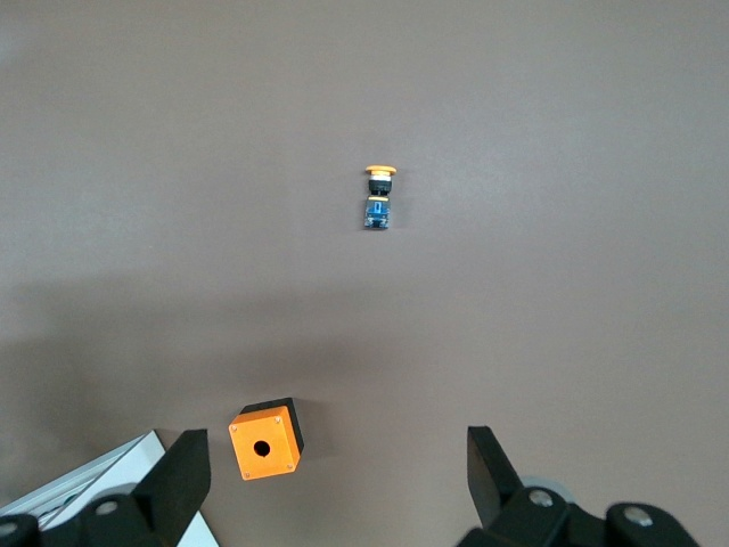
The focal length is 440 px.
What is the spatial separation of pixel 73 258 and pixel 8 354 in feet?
0.578

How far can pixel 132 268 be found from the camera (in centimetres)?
60.8

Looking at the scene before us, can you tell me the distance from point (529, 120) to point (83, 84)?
1.932 feet

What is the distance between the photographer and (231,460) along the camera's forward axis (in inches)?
24.85

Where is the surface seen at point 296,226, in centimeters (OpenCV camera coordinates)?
(-9.4, -6.6, 58.9)

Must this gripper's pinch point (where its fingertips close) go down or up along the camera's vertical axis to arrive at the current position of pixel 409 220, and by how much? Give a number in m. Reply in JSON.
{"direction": "up", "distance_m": 0.132}

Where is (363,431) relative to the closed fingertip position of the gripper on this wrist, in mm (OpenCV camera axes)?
(6, 159, 452)

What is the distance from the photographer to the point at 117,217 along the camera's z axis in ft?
1.972

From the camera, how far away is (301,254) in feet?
1.947

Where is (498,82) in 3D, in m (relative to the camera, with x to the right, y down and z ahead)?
(0.166, -0.244, 0.555)

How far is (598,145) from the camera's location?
556 mm

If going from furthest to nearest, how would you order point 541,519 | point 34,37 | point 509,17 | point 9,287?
1. point 9,287
2. point 34,37
3. point 509,17
4. point 541,519

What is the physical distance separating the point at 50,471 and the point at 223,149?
1.765 feet

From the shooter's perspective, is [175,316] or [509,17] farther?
[175,316]

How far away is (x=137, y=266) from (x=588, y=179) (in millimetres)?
614

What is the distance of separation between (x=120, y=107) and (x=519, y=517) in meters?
0.670

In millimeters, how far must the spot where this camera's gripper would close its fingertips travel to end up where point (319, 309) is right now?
440

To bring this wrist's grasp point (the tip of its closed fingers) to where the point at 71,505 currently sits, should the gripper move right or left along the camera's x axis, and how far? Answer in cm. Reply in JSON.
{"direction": "left", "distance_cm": 30.6}

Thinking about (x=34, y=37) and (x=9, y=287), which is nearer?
(x=34, y=37)

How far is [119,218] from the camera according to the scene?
60.1cm

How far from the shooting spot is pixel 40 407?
63.6cm

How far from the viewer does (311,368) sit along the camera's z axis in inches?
24.01

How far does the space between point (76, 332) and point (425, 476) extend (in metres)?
0.535

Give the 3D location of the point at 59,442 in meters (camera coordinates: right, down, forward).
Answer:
(-0.452, 0.246, 0.641)

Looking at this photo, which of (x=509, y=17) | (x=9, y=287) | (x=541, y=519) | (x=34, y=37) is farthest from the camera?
(x=9, y=287)

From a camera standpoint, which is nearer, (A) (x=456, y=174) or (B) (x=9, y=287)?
(A) (x=456, y=174)

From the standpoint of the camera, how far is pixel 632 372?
1.920ft
